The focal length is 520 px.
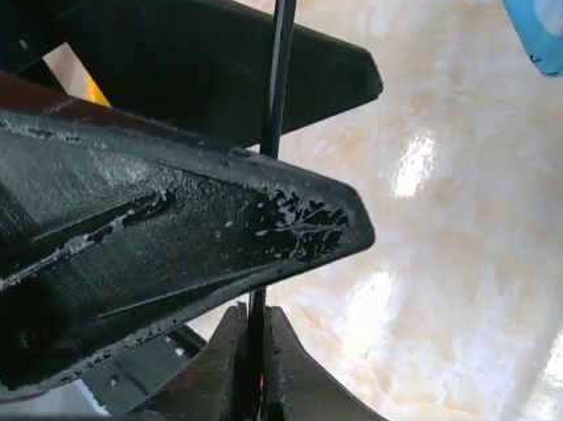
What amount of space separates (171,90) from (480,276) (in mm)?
178

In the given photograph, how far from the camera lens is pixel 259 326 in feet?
0.406

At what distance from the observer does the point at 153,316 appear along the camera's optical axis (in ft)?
0.332

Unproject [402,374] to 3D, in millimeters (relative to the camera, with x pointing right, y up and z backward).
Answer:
(67, -91, -281)

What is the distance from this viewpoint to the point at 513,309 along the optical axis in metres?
0.244

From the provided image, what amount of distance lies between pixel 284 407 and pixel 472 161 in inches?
8.40

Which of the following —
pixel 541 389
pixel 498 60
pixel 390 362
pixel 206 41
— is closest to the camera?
pixel 206 41

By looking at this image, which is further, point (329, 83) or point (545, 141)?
point (545, 141)

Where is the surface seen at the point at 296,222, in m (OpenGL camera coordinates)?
(0.003, -0.002, -0.090)

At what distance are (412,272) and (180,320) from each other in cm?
20.2

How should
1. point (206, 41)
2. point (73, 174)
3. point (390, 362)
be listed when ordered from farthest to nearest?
point (390, 362), point (206, 41), point (73, 174)

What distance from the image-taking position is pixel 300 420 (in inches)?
2.80

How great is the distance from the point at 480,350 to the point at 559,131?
109 millimetres

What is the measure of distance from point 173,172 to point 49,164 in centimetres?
2.2

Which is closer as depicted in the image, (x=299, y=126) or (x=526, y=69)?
(x=299, y=126)

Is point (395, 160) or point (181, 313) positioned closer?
point (181, 313)

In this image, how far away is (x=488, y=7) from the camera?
0.852ft

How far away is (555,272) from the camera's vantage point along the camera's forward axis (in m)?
0.232

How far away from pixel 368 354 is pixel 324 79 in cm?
19.6

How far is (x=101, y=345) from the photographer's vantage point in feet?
0.338

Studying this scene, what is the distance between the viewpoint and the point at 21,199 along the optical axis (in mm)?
93

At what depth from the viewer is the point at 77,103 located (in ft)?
0.282

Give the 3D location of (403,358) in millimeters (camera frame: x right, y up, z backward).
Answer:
(67, -82, -281)
